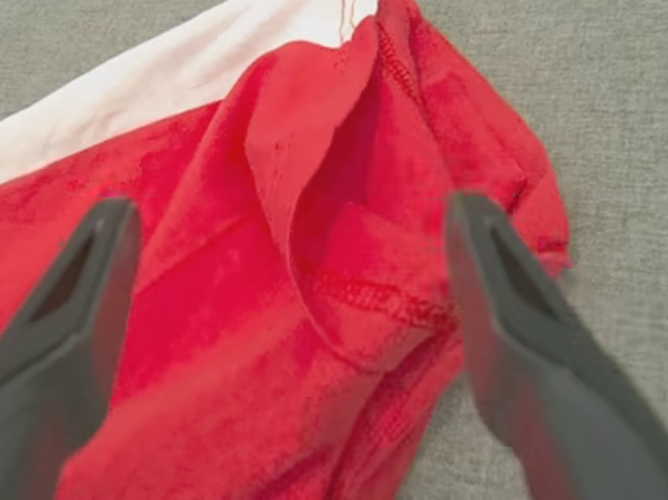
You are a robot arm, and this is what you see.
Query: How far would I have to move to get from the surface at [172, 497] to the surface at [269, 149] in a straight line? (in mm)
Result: My estimate is 87 mm.
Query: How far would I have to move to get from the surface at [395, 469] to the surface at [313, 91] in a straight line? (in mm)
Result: My estimate is 97 mm.
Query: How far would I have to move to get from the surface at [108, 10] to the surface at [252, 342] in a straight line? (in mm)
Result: My estimate is 188 mm.
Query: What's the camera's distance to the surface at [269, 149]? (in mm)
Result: The camera is 201 mm from the surface at [269, 149].
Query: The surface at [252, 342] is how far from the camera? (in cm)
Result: 18.4 cm, roughly.
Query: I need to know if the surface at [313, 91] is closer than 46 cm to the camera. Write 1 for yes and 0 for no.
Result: 1
